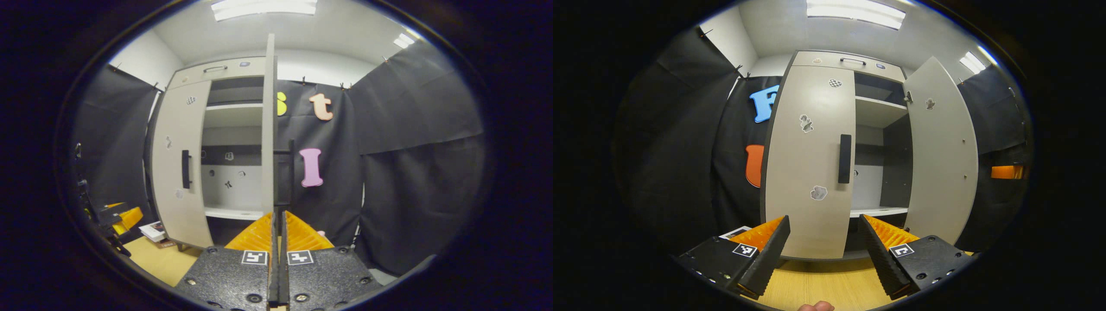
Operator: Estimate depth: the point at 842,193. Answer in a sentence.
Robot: The point at 842,193 appears at a camera distance of 14.7 inches.
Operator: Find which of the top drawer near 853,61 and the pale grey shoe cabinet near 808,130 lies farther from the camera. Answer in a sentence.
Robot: Of the top drawer near 853,61 and the pale grey shoe cabinet near 808,130, the more distant from the viewpoint is the top drawer.
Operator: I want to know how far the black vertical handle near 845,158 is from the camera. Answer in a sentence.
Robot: The camera is separated from the black vertical handle near 845,158 by 13.9 inches.
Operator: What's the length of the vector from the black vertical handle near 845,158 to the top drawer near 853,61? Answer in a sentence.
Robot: The Euclidean distance from the black vertical handle near 845,158 to the top drawer near 853,61 measures 19.2 inches.
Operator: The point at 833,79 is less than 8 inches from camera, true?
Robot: No
